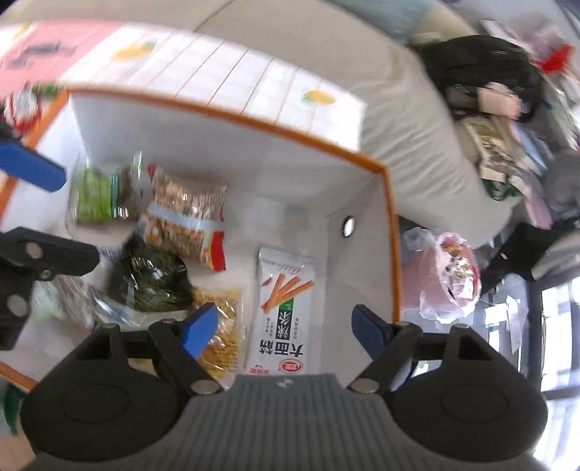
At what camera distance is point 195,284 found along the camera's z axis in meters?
0.248

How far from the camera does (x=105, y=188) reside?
208 mm

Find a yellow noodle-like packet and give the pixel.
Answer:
[221,326]

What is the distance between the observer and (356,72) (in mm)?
502

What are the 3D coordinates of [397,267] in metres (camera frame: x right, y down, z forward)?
(0.084, 0.018, 0.195)

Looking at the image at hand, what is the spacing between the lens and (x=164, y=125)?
0.198 m

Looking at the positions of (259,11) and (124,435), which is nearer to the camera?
(124,435)

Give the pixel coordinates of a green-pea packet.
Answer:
(96, 192)

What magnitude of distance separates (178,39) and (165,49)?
4.8 centimetres

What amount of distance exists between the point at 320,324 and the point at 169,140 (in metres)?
0.236

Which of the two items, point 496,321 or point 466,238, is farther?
point 496,321

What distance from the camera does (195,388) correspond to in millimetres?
53

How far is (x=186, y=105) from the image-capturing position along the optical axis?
0.179 m

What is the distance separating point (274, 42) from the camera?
0.448 meters

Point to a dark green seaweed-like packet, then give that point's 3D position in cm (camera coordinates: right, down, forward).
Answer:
(152, 279), at (-10.6, 2.8, 19.6)

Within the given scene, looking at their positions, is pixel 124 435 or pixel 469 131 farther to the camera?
pixel 469 131

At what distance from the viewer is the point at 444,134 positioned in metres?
0.582

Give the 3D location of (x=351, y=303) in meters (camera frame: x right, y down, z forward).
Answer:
(0.059, 0.054, 0.239)

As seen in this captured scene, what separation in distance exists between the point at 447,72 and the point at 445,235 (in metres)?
0.529

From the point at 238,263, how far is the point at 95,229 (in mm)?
155
